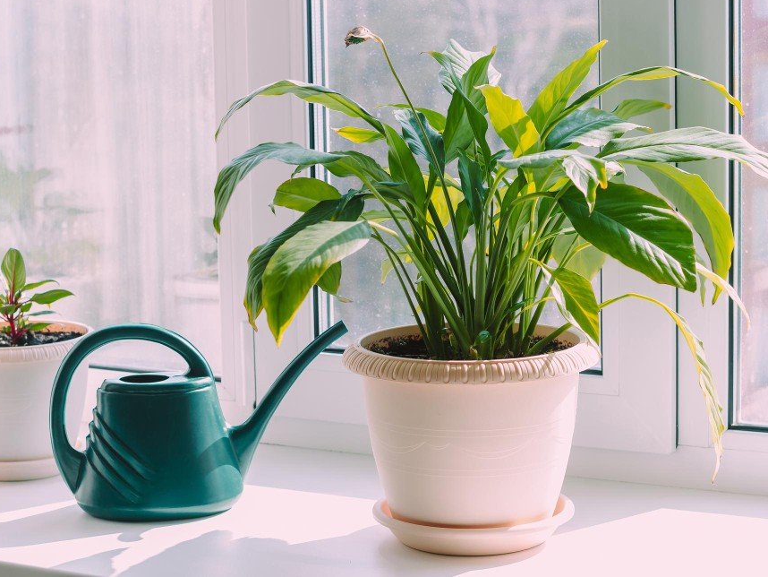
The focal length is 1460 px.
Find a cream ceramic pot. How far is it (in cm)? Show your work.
Location: (470, 432)
Opposite edges: (370, 426), (570, 435)
Apparent size = √((570 - 370)² + (435 - 426)²) = 200 px
Physical size ≈ 18.3 cm
Depth = focal length · physical size / apparent size = 1460 · 18.3 / 200 = 133.6 cm
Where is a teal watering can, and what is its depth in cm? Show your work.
Location: (163, 432)
Opposite edges: (58, 464), (345, 330)
Apparent size = √((345 - 58)² + (464 - 330)²) = 317 px
Physical size ≈ 32.1 cm
Depth = focal length · physical size / apparent size = 1460 · 32.1 / 317 = 147.8 cm
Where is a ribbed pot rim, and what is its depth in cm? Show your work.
Location: (467, 369)
Opposite edges: (344, 362), (596, 362)
Apparent size = 596 - 344 = 252 px
Physical size ≈ 22.7 cm
Depth = focal length · physical size / apparent size = 1460 · 22.7 / 252 = 131.5 cm
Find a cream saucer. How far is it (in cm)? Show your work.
Location: (473, 535)
Opposite edges: (380, 524), (570, 517)
Apparent size = √((570 - 380)² + (524 - 517)²) = 190 px
Physical size ≈ 17.6 cm
Depth = focal length · physical size / apparent size = 1460 · 17.6 / 190 = 135.2 cm
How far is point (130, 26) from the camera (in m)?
1.886
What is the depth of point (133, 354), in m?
1.942
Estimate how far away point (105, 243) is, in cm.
194.7
